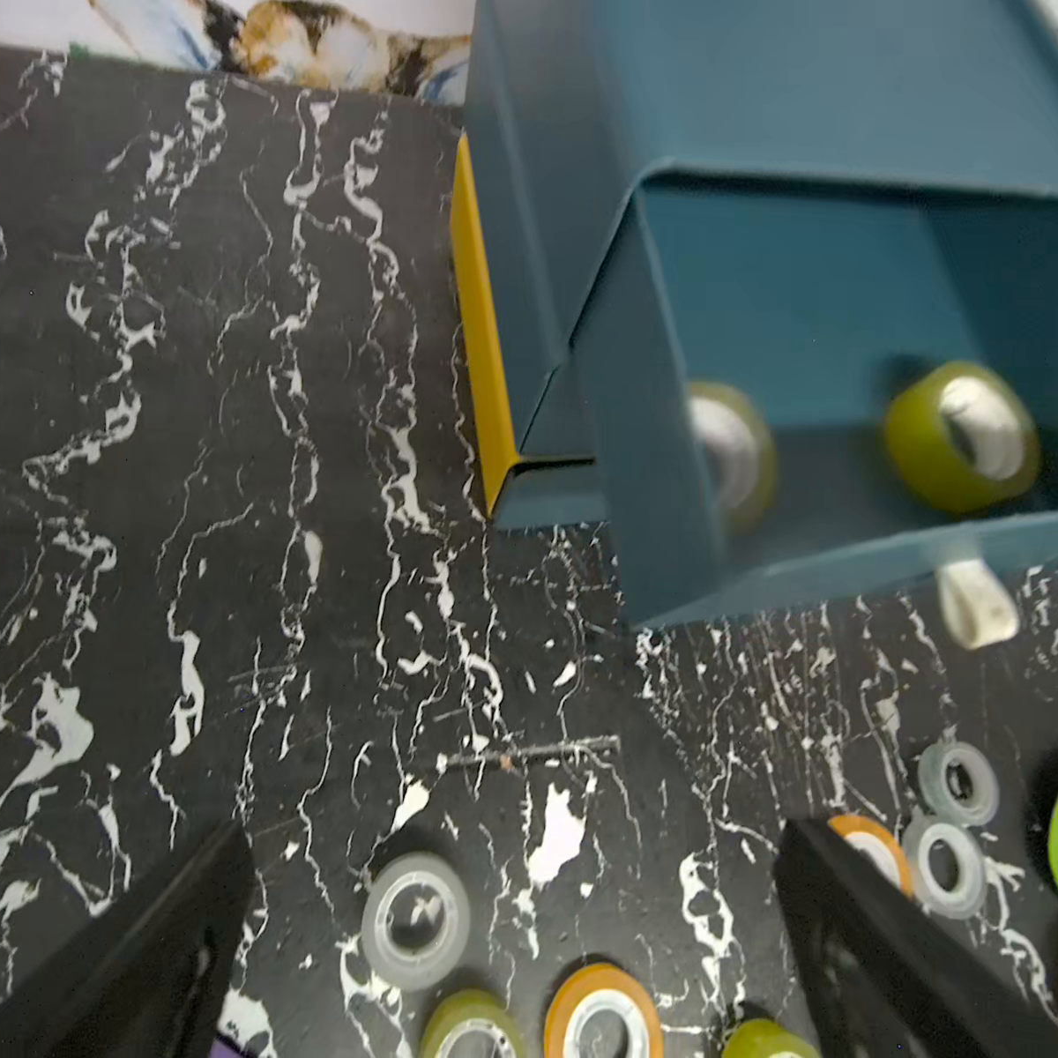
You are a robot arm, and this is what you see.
Ignore everything else; how wide is the yellow-green tape roll at pixel (x=957, y=428)?
a: 3.0 centimeters b: 5.1 centimeters
b

please estimate depth for the yellow-green tape roll at pixel (x=957, y=428)
a: 86.3 centimeters b: 11.5 centimeters c: 44.0 centimeters d: 22.5 centimeters
d

